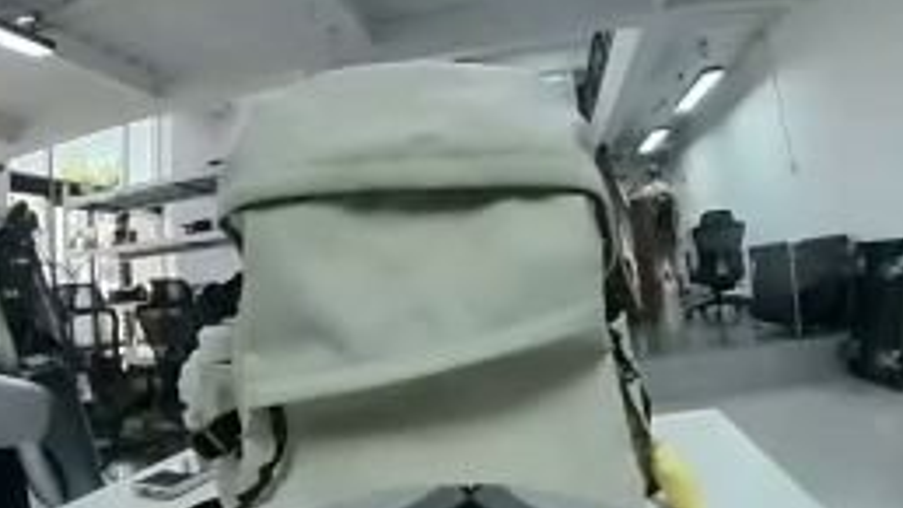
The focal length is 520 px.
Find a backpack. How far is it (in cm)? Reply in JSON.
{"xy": [411, 271], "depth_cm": 32.6}
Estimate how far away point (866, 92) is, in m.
2.803
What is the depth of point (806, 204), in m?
3.615
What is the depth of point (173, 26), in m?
2.987
